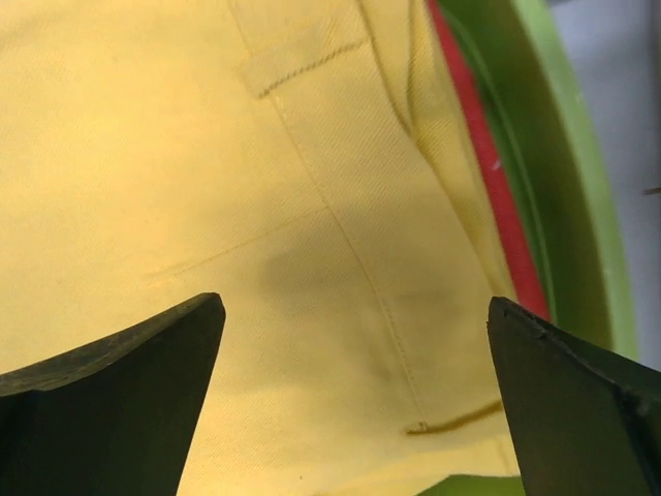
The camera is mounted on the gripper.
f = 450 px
* **the spot at (x=263, y=380) range from camera:** 198 mm
* **d(the spot at (x=113, y=312), the lime-green tub at (x=585, y=238)):** 205 mm
* **closer: the yellow garment at (x=140, y=155) or the spot at (x=113, y=312):** The yellow garment at (x=140, y=155)
